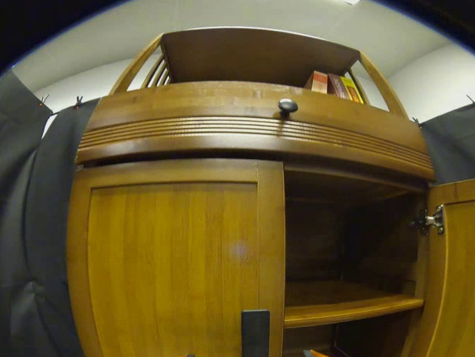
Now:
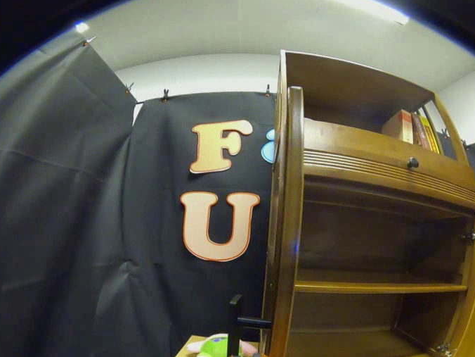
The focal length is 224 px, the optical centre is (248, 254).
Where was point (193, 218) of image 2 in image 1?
hidden
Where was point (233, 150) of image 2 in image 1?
hidden
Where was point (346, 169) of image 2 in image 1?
[157, 137]
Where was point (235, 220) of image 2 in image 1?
hidden
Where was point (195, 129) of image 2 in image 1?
hidden
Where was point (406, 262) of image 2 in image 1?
[339, 263]
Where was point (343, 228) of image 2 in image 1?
hidden
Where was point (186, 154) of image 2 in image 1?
hidden
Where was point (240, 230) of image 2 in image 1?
hidden
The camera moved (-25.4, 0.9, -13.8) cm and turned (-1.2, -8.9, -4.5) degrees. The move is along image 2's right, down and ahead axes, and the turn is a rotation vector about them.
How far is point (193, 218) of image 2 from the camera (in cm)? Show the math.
In image 1: hidden, so can't triangulate
Depth by eye: about 89.1 cm
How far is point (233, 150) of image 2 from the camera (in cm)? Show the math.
In image 1: hidden, so can't triangulate
Depth by eye: about 87.7 cm
